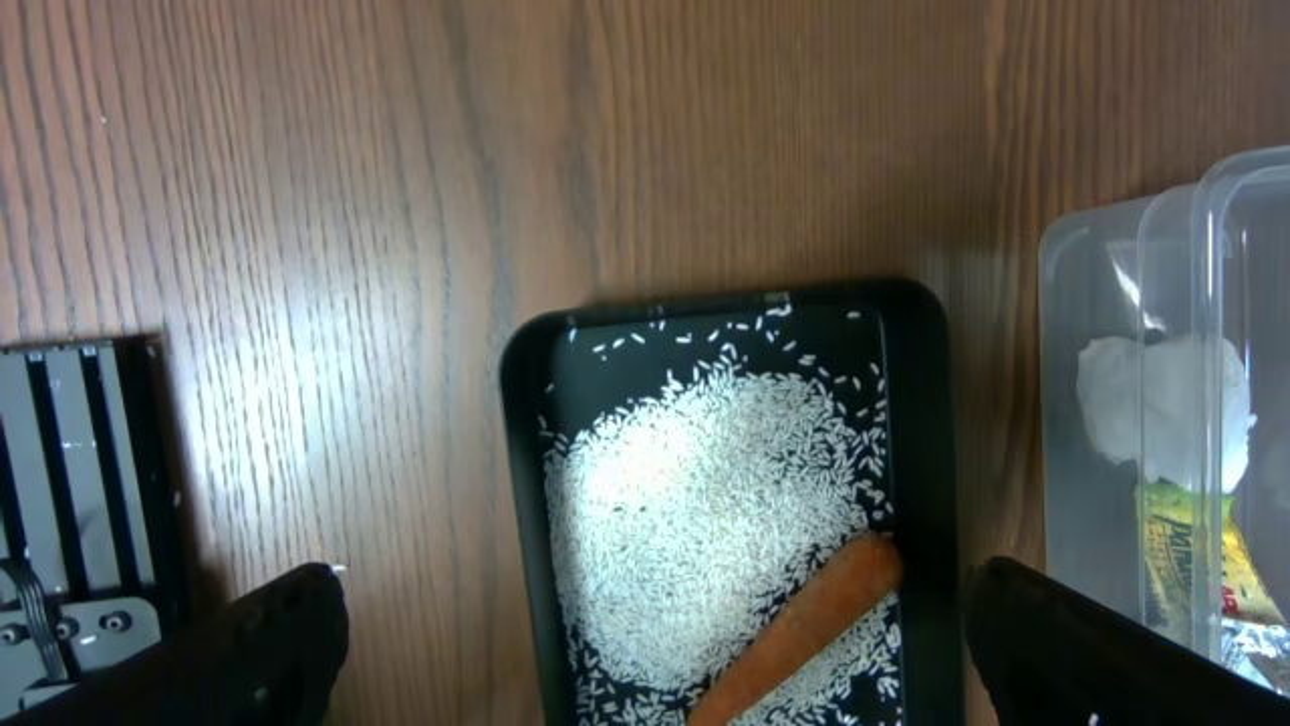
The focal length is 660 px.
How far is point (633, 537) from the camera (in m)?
0.309
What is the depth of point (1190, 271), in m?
0.235
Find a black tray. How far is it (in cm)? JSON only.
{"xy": [897, 323], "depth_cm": 30.3}
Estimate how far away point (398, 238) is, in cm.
28.5
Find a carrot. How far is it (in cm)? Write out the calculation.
Location: (857, 577)
Endpoints: (777, 618), (811, 658)
Size in pixels = sqrt((811 - 777)**2 + (658 - 618)**2) = 52 px
Physical size ~ 2.3 cm
Distance = focal length * physical size / size in pixels = 660 * 2.3 / 52 = 29.2 cm
